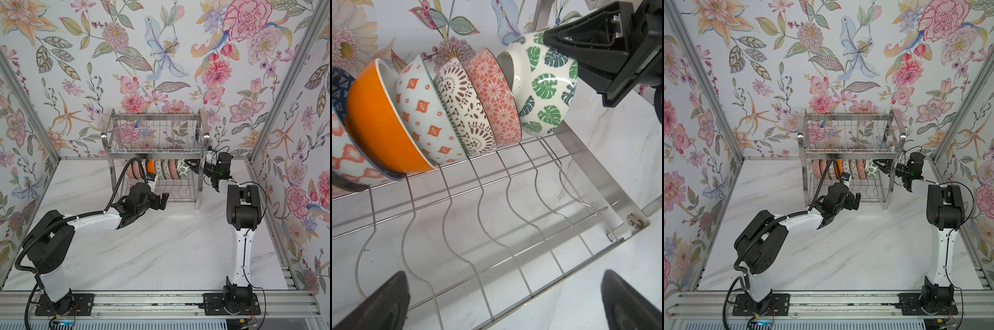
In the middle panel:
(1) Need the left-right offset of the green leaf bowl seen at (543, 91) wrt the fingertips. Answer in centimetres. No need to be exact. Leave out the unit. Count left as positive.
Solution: -4
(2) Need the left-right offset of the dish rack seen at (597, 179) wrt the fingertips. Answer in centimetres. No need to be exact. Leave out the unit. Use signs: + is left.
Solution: -11
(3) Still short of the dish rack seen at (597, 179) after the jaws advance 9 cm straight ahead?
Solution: Yes
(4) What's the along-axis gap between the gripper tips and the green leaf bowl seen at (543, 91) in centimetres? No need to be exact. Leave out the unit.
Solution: 14
